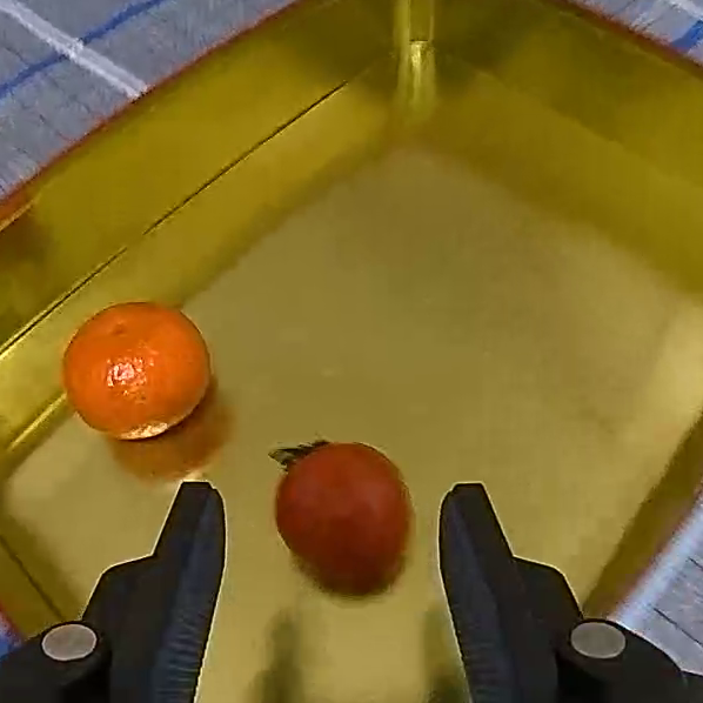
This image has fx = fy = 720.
Turn this picture upside down. Is the mandarin at (136, 368) then on the right or left of the red tomato at (343, 515)? right
To swap the places of the red tomato at (343, 515) and the mandarin at (136, 368), which way in the image must the mandarin at (136, 368) move, right or left? right
